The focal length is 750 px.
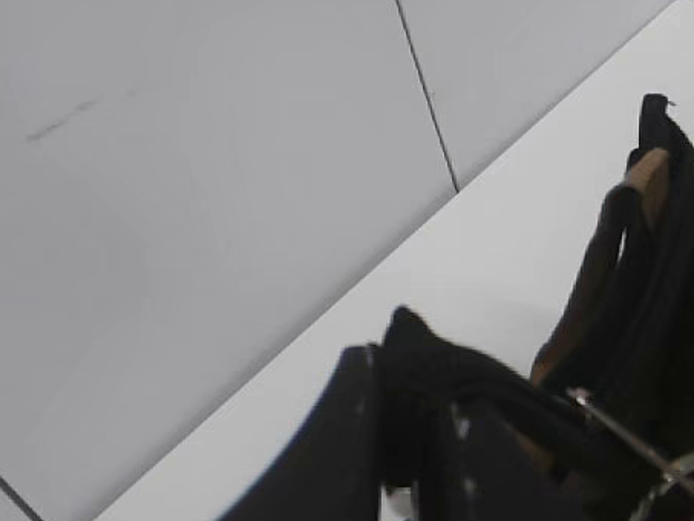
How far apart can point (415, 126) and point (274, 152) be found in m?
0.126

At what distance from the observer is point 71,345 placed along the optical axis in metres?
0.454

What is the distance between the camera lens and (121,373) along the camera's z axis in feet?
1.574

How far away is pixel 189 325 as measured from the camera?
49.8 cm

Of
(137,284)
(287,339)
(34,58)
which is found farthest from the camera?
(287,339)

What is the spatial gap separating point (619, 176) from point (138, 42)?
1.133ft

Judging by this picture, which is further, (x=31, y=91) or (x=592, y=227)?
(x=592, y=227)

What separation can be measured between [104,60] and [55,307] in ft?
0.464

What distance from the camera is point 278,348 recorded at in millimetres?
546

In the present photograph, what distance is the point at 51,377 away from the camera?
17.85 inches

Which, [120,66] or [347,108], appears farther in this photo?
[347,108]

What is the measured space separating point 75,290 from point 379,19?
26.6 centimetres

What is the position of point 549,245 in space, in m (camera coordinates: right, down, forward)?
(0.141, -0.010, 0.517)

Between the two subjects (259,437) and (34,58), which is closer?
(34,58)

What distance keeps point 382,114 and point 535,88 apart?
0.555ft

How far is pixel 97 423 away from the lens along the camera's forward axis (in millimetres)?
481

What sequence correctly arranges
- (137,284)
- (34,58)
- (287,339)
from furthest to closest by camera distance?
(287,339) → (137,284) → (34,58)

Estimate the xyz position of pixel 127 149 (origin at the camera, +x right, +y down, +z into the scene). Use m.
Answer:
(-0.125, -0.064, 0.436)

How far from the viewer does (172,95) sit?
0.442 metres

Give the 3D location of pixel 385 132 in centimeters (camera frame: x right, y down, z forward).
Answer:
(2.8, -9.4, 54.8)

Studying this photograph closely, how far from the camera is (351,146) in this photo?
1.750 feet

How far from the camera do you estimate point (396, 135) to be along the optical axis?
0.556 metres

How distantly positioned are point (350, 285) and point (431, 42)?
19.3 centimetres
